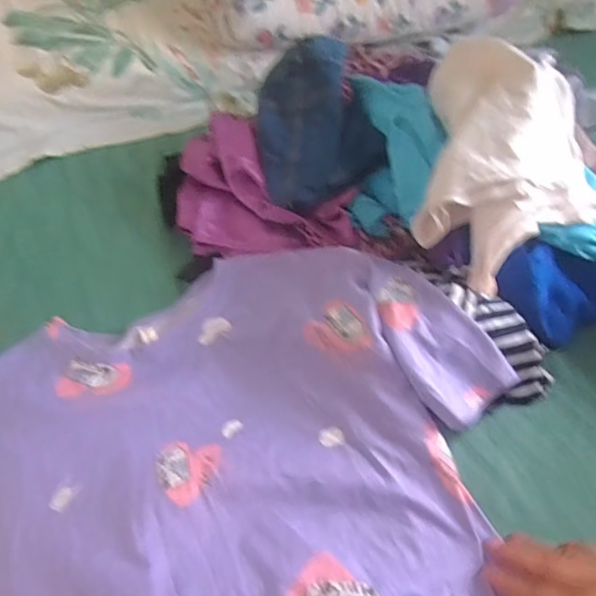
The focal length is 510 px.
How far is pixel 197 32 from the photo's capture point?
85.3cm

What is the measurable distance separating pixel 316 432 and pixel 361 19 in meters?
0.699

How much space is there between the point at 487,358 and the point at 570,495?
0.474 feet

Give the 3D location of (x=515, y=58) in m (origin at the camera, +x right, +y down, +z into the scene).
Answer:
(0.233, -0.257, 0.542)

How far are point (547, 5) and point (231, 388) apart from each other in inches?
41.81

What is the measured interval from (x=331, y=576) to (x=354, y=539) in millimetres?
38

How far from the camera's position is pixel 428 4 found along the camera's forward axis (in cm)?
87.5

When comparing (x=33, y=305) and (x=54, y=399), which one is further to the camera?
(x=33, y=305)

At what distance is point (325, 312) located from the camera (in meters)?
0.509

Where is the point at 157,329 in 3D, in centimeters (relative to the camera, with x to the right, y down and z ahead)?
(-15.4, 3.4, 55.4)

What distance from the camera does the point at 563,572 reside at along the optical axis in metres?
0.390

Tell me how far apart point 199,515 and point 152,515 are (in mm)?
40

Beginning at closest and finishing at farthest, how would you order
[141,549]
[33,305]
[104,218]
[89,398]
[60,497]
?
1. [141,549]
2. [60,497]
3. [89,398]
4. [33,305]
5. [104,218]

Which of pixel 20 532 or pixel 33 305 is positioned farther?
pixel 33 305

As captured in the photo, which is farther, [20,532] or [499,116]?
[499,116]

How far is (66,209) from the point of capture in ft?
2.325

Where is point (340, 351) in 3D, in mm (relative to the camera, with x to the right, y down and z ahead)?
(42, 53, 501)

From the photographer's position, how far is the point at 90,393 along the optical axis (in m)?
0.525

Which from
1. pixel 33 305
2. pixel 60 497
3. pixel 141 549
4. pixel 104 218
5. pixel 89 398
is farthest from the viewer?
pixel 104 218

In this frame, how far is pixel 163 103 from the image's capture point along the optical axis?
0.838m

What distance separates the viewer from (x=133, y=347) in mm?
546

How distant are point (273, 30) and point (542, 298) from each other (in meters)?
0.579

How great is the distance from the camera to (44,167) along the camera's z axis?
0.762 metres
